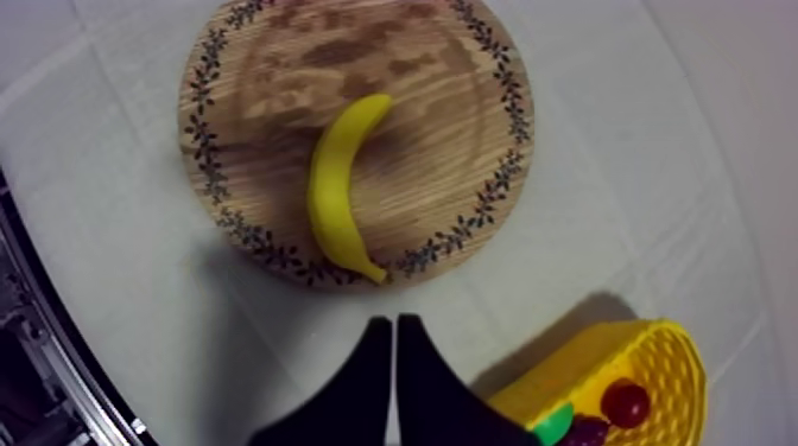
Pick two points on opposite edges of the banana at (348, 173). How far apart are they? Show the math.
True size ≈ 12.3 cm
Edges: (346, 269), (350, 105)
Size in the image = √((350 − 346)² + (269 − 105)²) = 164 px
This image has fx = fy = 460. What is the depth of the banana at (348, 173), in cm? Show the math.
Distance from the camera = focal length × true size ÷ size in the image = 460 × 12.3 ÷ 164 = 34.5 cm
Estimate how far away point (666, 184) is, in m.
0.447
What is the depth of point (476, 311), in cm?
39.3
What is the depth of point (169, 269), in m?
0.333
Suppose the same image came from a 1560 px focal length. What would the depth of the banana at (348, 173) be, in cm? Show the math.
Distance from the camera = focal length × true size ÷ size in the image = 1560 × 12.3 ÷ 164 = 117.0 cm
